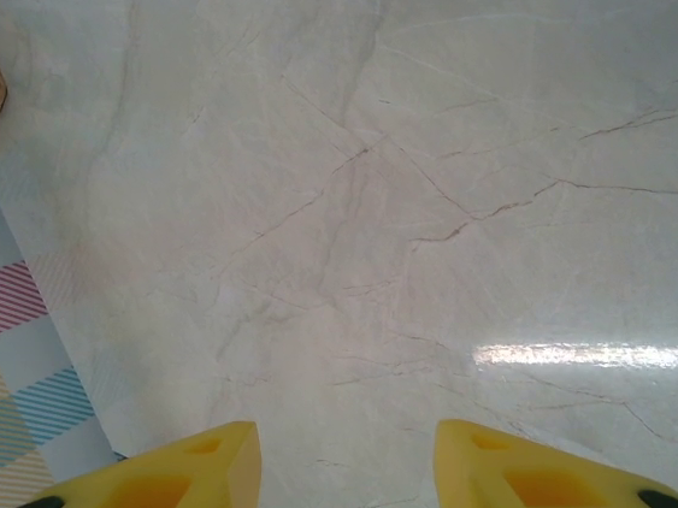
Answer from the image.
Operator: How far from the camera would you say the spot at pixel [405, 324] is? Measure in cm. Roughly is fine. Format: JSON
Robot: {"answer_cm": 23}
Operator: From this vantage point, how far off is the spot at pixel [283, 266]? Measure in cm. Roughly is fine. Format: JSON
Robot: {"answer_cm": 28}
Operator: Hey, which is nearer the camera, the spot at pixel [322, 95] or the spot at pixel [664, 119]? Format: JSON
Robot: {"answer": "spot at pixel [664, 119]"}
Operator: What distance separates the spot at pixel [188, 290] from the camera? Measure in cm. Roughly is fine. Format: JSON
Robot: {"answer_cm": 36}
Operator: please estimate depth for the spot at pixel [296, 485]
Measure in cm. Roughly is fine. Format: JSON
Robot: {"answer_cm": 36}
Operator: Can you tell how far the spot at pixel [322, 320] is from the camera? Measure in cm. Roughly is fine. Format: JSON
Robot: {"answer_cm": 27}
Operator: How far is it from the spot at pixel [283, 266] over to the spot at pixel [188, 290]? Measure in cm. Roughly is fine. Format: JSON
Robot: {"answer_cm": 12}
